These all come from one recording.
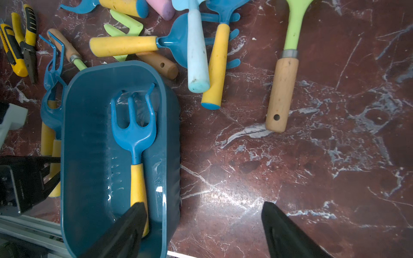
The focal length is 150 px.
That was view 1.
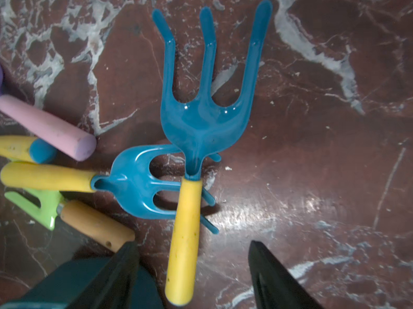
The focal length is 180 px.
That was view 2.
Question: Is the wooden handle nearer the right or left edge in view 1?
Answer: Right

